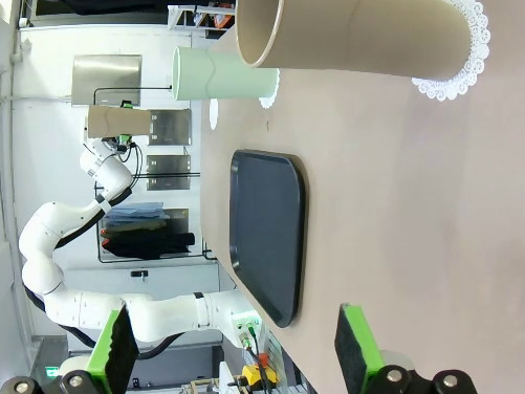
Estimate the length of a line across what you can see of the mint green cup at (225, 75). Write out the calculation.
Physical size: about 7.2 cm
Opposite edges: (225, 53), (225, 99)
Apparent size = 99 - 53 = 46 px
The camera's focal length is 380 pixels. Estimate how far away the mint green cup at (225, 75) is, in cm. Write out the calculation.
Distance = focal length * physical size / apparent size = 380 * 7.2 / 46 = 59.5 cm
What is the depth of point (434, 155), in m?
0.273
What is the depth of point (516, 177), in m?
0.198
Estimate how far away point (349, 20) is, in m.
0.187
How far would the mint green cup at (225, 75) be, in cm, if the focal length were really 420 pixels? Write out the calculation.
Distance = focal length * physical size / apparent size = 420 * 7.2 / 46 = 65.7 cm
